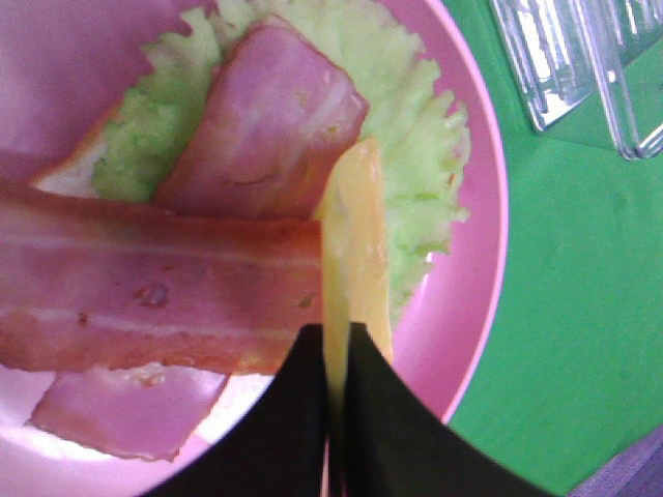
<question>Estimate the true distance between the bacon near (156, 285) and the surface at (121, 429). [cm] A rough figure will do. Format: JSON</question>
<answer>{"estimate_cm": 4}</answer>
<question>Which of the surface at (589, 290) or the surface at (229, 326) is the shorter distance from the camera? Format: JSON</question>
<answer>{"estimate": "surface at (229, 326)"}</answer>
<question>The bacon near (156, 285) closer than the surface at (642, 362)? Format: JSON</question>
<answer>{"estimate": true}</answer>
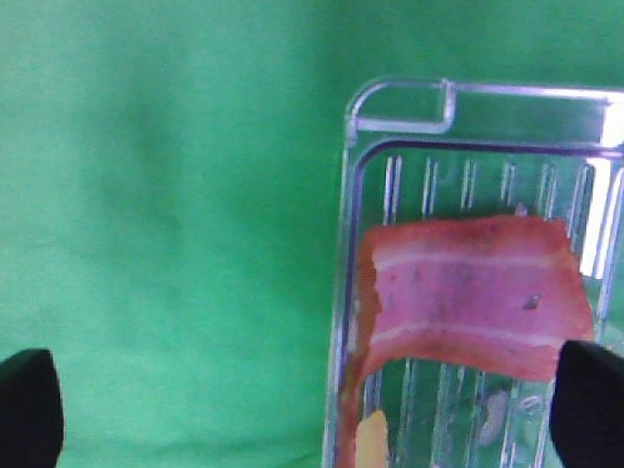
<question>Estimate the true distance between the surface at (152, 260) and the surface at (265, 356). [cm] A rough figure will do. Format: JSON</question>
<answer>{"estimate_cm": 5}</answer>
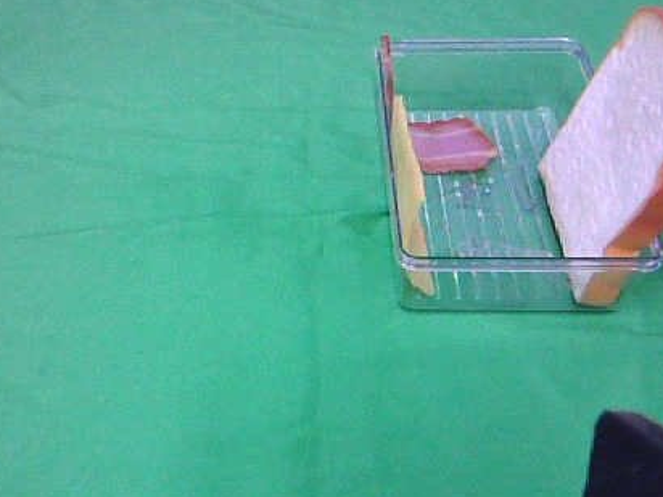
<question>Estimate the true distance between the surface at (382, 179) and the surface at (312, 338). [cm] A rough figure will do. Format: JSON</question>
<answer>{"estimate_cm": 13}</answer>
